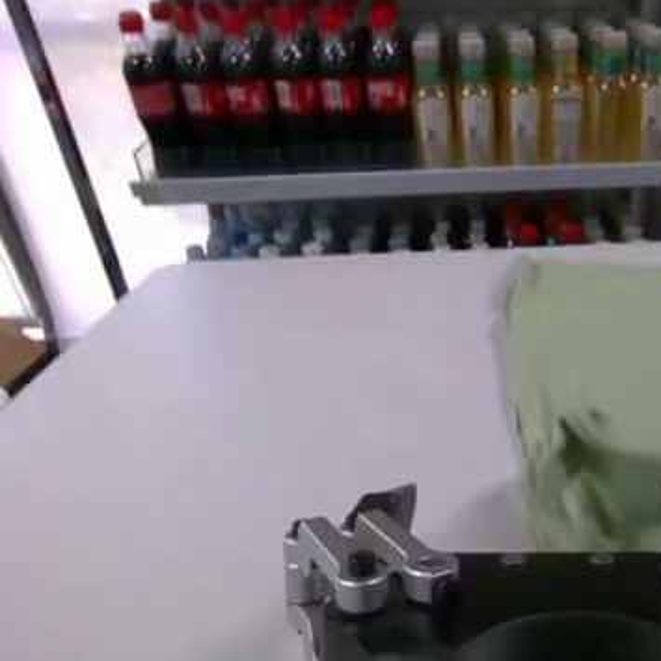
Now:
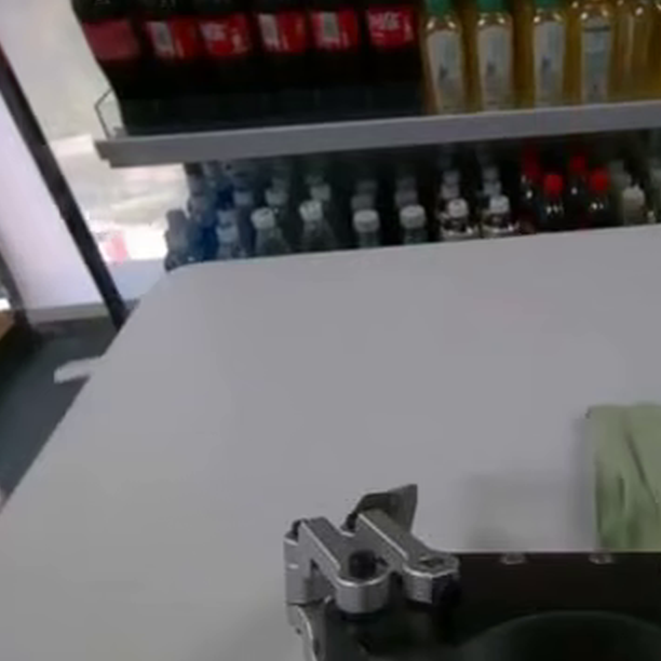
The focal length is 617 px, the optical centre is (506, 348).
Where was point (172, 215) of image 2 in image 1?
[191, 249]
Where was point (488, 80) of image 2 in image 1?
[471, 142]
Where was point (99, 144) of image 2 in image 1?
[133, 184]
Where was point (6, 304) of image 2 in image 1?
[41, 334]
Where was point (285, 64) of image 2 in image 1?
[296, 122]
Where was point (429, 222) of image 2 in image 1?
hidden
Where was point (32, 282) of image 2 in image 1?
[66, 314]
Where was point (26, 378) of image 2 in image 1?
hidden
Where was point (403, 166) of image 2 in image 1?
[399, 215]
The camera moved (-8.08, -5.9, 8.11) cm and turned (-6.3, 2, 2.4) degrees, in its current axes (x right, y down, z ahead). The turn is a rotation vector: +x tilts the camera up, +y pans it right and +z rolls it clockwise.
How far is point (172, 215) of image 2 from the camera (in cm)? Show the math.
Same point in image 1: (191, 249)
Lens distortion: small
With the camera's turn undone = (191, 249) rotated by (6.3, -2, -2.4) degrees = (150, 190)
Parallax in y = 190 - 215 = -25 px
Pixels from centre = 190 - 348 = -158 px
Depth = (focal length * move down - pixels from centre * move ahead) / parallax = (617 * (-5.9) - (-158) * 8.11) / (-25) = (-3640.3 - (-1281.38)) / (-25) = -2358.92 / (-25) = 94.4 cm
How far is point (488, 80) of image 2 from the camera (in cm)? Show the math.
Same point in image 1: (471, 142)
Lens distortion: small
With the camera's turn undone = (471, 142) rotated by (6.3, -2, -2.4) degrees = (437, 65)
Parallax in x = 437 - 488 = -51 px
Pixels from centre = 437 - 506 = -69 px
Depth = (focal length * move right - pixels from centre * move ahead) / parallax = (617 * (-8.08) - (-69) * 8.11) / (-51) = (-4985.36 - (-559.59)) / (-51) = -4425.77 / (-51) = 86.8 cm
